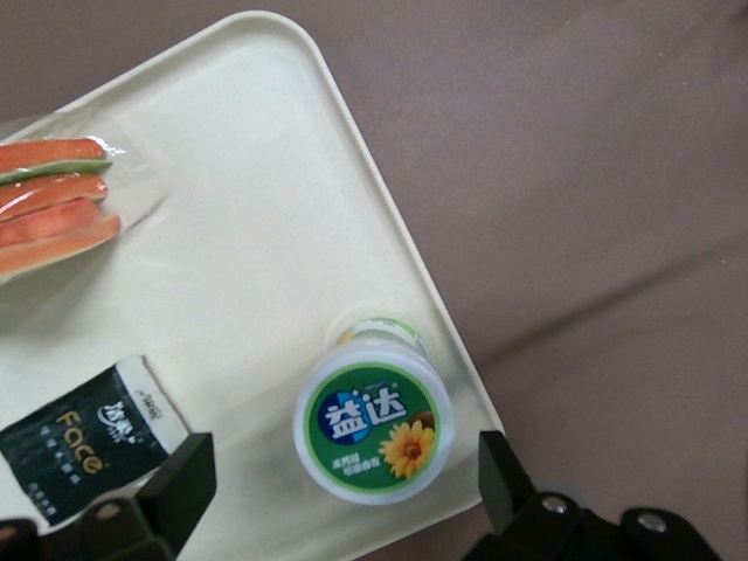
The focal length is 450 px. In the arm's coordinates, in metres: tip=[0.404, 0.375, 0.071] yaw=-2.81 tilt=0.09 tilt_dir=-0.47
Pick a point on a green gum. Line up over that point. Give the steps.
Green gum: pixel (375, 428)
Going straight down, the gripper lands at: (350, 435)
Gap right in the picture ~ 0.009 m
Gap up in the picture ~ 0.004 m
Picture right, in the arm's axes = (cos(yaw), sin(yaw)) = (cos(-2.81), sin(-2.81)) = (-0.946, -0.326)
Picture up, in the arm's axes = (-sin(yaw), cos(yaw)) = (0.326, -0.946)
Move = gap right * picture right + gap up * picture up = 0.009 * (-0.946, -0.326) + 0.004 * (0.326, -0.946) = (-0.007, -0.007) m
Goal = tip + move = (0.404, 0.375) + (-0.007, -0.007) = (0.397, 0.368) m
Distance to move = sqrt((-0.007)**2 + (-0.007)**2) = 0.010 m
Already lined up (within 0.02 m)? 0.010 < 0.02, so yes
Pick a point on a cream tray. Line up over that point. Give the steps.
Cream tray: pixel (257, 221)
Going straight down, the gripper lands at: (350, 435)
Gap right in the picture ~ -0.056 m
Gap up in the picture ~ 0.081 m
Picture right, in the arm's axes = (cos(yaw), sin(yaw)) = (cos(-2.81), sin(-2.81)) = (-0.946, -0.326)
Picture up, in the arm's axes = (-sin(yaw), cos(yaw)) = (0.326, -0.946)
Move = gap right * picture right + gap up * picture up = -0.056 * (-0.946, -0.326) + 0.081 * (0.326, -0.946) = (0.079, -0.058) m
Goal = tip + move = (0.404, 0.375) + (0.079, -0.058) = (0.483, 0.317) m
Distance to move = sqrt(0.079**2 + (-0.058)**2) = 0.098 m
Already lined up (within 0.02 m)? 0.098 >= 0.02, so no
